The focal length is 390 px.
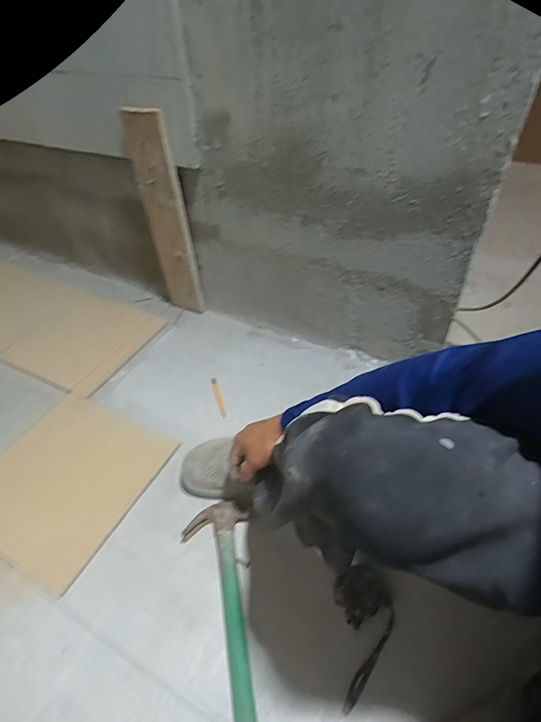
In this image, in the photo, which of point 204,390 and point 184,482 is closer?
point 184,482

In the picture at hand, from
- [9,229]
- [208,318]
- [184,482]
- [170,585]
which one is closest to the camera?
[170,585]

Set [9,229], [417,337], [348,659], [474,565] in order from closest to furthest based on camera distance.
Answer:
[474,565], [348,659], [417,337], [9,229]

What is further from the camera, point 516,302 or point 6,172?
point 6,172

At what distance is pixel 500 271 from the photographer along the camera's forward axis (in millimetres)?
1005

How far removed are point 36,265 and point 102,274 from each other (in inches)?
9.56

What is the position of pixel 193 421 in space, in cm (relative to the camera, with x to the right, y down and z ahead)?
(-15.8, 12.5, 81.6)

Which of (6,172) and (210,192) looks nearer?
(210,192)

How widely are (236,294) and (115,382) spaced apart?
1.152 ft

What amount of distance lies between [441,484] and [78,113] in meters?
0.974

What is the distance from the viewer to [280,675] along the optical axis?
1.677 ft

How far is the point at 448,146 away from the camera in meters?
0.583

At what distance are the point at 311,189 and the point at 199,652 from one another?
0.762 meters

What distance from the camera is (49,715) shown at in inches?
19.58

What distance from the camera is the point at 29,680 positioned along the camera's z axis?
0.522 meters

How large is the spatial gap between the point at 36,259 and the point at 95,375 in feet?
1.800

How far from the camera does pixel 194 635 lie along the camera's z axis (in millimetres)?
560

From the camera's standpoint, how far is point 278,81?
0.650 m

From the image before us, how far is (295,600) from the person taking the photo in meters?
0.563

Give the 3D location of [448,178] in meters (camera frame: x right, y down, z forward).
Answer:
(0.280, -0.287, 0.621)

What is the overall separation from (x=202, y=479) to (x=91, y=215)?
794 millimetres

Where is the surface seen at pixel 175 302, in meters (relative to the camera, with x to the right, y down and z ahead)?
(-0.258, -0.159, 1.075)

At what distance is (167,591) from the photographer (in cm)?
60.1
